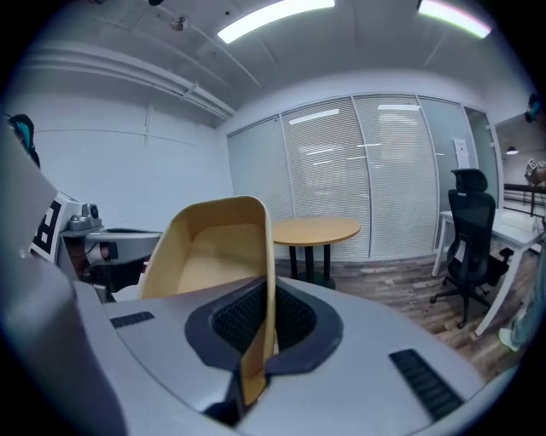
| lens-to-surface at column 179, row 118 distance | 160 centimeters |
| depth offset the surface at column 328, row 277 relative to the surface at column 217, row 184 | -77 centimeters |
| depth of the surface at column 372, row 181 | 142 centimeters |
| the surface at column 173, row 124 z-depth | 152 centimeters |
